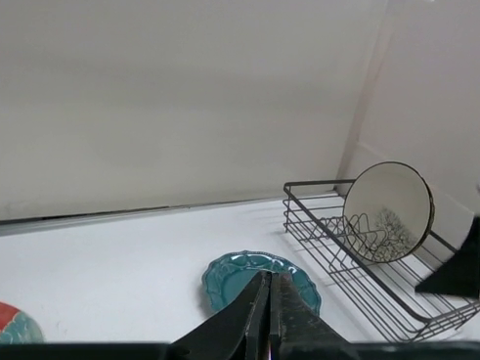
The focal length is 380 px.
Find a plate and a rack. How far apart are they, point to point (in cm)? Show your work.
Plate: at (390, 205), depth: about 79.1 cm
Rack: at (392, 313), depth: about 71.5 cm
Difference in the image plane: about 20.8 cm
Depth difference = 79.1 - 71.5 = 7.6 cm
Distance = sqrt(difference in the image plane^2 + depth difference^2) = sqrt(20.8^2 + 7.6^2) = 22.1 cm
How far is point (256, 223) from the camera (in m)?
0.851
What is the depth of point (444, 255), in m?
0.907
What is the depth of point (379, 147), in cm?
100.8
